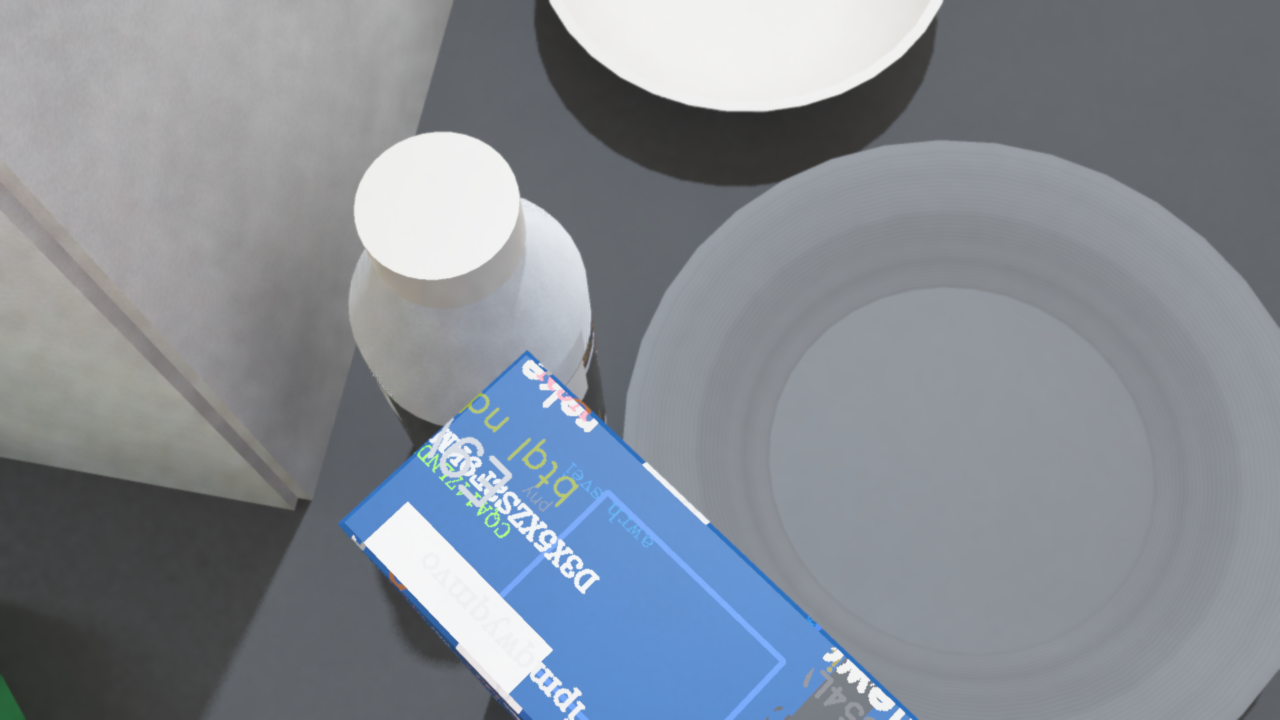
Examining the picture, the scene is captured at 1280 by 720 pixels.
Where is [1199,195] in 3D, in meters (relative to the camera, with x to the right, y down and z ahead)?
(0.160, -0.047, 0.397)

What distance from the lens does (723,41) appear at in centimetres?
41.5

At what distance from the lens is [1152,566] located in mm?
352

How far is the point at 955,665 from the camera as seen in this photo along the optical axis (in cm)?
34.5

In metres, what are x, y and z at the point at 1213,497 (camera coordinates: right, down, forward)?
(0.147, 0.035, 0.354)

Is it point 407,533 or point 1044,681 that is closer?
point 407,533

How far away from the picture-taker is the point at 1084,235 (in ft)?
1.24

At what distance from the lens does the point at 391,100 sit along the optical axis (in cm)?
38.1

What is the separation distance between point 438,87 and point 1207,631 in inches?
10.24

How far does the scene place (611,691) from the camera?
7.13 inches

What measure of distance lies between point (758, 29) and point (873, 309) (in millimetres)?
96

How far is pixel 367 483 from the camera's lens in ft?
1.22

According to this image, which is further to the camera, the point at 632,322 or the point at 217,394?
the point at 632,322

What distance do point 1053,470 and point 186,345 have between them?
22.0cm

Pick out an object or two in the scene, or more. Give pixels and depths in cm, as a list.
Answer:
- bottle [463,282]: 24.9 cm

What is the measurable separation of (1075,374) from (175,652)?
0.25m

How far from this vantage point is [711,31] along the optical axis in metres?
0.42

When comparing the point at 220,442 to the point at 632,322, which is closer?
the point at 220,442
